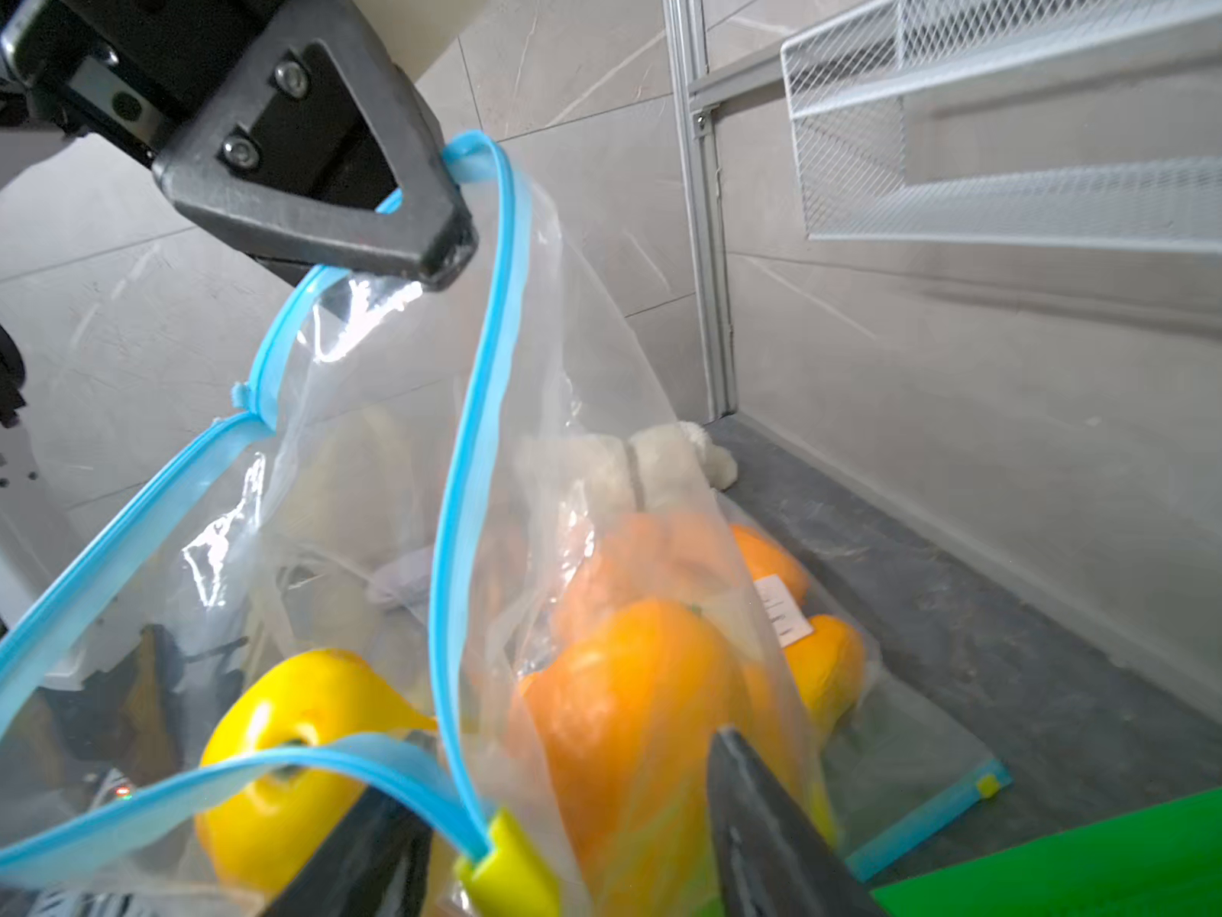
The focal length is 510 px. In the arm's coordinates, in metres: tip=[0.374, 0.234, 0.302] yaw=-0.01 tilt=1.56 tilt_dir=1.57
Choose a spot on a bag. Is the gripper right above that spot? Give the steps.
Bag: at (909, 769)
Spot straight below the gripper: below the picture
Offset right in the picture ≈ 0.165 m
Offset up in the picture ≈ 0.145 m
Picture right, in the arm's axes = (cos(yaw), sin(yaw)) = (cos(-0.01), sin(-0.01)) = (1.000, -0.010)
Picture up, in the arm's axes = (-sin(yaw), cos(yaw)) = (0.010, 1.000)
Move = offset right × picture right + offset up × picture up = 0.165 × (1.000, -0.010) + 0.145 × (0.010, 1.000) = (0.166, 0.143) m
New position = tip + move = (0.374, 0.234) + (0.166, 0.143) = (0.540, 0.377) m
Distance to move = √(0.166² + 0.143²) = 0.219 m
Lined up (within 0.02 m)? 0.219 ≥ 0.02, so no
